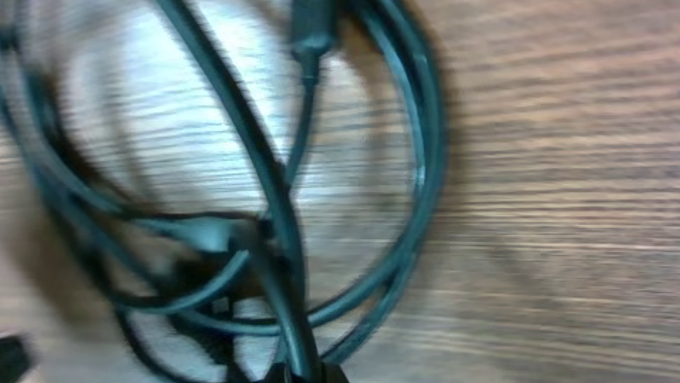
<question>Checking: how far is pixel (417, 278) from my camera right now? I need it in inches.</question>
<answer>5.5 in</answer>
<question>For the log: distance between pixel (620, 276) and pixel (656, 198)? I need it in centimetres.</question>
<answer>2.1 cm</answer>
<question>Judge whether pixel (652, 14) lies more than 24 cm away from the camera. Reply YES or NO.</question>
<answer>NO</answer>
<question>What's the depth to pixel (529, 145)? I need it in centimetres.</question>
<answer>12.4 cm</answer>
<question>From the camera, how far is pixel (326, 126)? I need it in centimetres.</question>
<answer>14.4 cm</answer>
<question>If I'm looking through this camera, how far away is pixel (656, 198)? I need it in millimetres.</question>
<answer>116 mm</answer>
